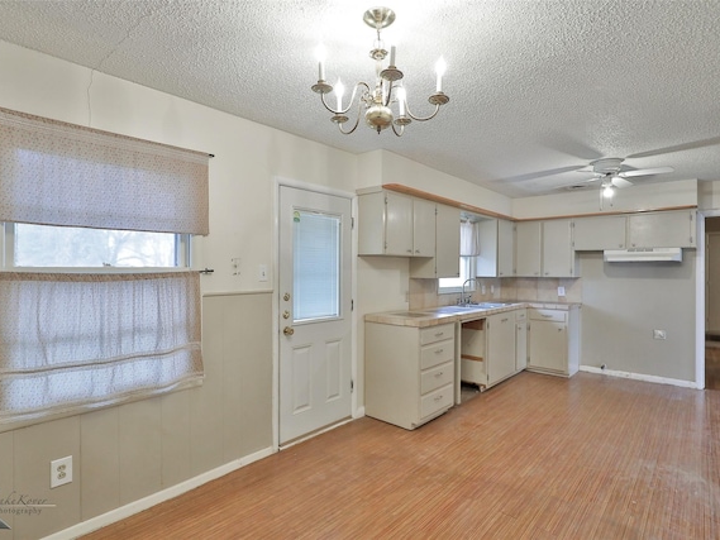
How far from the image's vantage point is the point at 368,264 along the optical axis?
366cm

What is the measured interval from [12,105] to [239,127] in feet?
3.98

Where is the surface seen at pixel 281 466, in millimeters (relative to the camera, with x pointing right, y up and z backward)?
(-552, -1376, -2712)

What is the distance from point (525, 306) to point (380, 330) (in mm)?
2574

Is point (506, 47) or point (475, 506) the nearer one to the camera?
point (506, 47)

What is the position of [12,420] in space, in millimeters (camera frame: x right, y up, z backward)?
(-1603, -693, -1764)

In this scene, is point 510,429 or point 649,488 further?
point 510,429

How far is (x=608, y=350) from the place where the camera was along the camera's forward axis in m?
5.16

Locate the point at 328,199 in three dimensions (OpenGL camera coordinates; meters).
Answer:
(-0.27, 0.60, -3.30)

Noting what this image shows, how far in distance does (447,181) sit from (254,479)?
11.1ft

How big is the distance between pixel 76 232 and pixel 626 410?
15.5 ft

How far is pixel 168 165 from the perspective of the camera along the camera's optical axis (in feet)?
7.55

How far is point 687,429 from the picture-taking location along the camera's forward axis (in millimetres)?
3370

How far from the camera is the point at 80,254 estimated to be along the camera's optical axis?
2.02 metres

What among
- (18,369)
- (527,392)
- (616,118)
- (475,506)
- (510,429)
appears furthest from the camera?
(527,392)

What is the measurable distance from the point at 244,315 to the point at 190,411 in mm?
689

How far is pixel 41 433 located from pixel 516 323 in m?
4.70

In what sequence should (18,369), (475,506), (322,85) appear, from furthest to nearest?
(475,506), (18,369), (322,85)

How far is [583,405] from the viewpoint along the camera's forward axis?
12.9ft

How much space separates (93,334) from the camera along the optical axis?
2009 millimetres

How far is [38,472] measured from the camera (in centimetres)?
187

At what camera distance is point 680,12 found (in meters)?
1.58

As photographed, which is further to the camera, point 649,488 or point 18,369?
point 649,488
